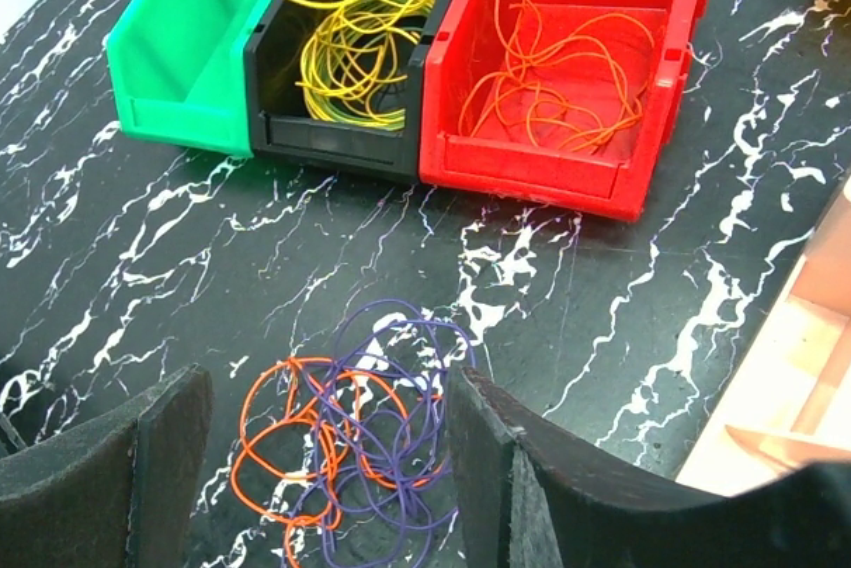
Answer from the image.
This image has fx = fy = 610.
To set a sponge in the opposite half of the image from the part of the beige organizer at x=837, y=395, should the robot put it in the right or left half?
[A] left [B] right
[A]
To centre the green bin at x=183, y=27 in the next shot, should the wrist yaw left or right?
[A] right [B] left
[B]
